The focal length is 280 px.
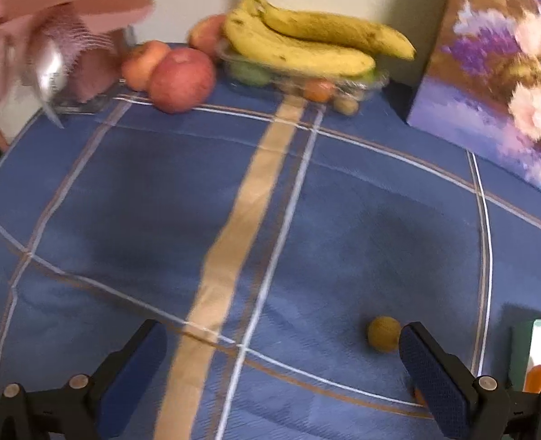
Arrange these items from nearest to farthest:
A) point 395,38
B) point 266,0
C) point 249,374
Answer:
point 249,374, point 395,38, point 266,0

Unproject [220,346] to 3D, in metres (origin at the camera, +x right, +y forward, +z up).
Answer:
(-0.036, 0.179, -0.088)

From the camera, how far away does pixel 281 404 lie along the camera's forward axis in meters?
0.161

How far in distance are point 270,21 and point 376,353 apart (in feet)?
1.138

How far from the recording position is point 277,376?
0.171 metres

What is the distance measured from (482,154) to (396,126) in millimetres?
127

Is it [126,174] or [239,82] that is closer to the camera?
[126,174]

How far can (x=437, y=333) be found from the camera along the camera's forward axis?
0.598ft

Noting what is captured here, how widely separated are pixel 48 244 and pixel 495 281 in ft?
1.437

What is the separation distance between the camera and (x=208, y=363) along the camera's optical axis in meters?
0.173

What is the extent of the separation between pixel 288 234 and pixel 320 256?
0.102 feet

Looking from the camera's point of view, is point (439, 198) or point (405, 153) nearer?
point (439, 198)

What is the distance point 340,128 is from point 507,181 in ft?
0.772

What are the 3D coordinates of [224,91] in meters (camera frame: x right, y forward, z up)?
(-0.056, 0.312, 0.156)

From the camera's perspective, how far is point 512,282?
0.199 meters

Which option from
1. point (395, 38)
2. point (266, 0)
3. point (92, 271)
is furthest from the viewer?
point (266, 0)

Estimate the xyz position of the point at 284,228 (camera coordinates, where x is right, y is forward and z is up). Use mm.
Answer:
(11, 223, -7)

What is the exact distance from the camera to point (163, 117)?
290mm

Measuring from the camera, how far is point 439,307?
0.632ft

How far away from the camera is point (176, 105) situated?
27.2 cm

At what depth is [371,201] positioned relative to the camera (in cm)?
23.8

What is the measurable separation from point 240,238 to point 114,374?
0.157 metres

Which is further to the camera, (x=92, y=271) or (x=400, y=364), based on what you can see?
(x=92, y=271)
